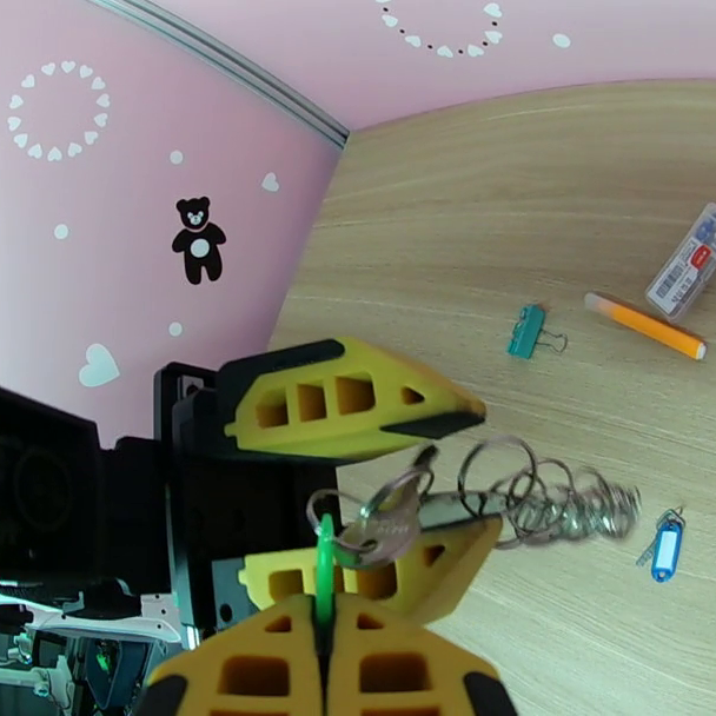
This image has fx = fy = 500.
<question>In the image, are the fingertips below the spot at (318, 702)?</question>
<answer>No.</answer>
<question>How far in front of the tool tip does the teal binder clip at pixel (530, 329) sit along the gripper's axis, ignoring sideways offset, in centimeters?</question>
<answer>Looking down the gripper's axis, the fingertips are behind the teal binder clip at pixel (530, 329) by 36.5 cm.</answer>
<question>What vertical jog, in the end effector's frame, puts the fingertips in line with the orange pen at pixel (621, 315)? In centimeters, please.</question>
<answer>The TCP, moving up or down in the gripper frame to center on the orange pen at pixel (621, 315), needs to go 4.5 cm down.</answer>
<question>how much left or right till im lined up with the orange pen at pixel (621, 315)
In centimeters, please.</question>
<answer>The horizontal offset in the image from the tool tip to the orange pen at pixel (621, 315) is 26.9 cm right.</answer>
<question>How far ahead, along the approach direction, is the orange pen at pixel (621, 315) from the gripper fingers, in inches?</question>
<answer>Moving straight along its axis, the tool tip reaches the level of the orange pen at pixel (621, 315) after 11.9 in.</answer>
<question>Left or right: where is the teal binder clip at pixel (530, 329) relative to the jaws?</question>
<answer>To grasp the teal binder clip at pixel (530, 329), the jaws have to slide right.</answer>
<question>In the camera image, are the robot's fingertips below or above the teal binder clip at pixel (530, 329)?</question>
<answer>The robot's fingertips appear below the teal binder clip at pixel (530, 329) in the camera image.</answer>
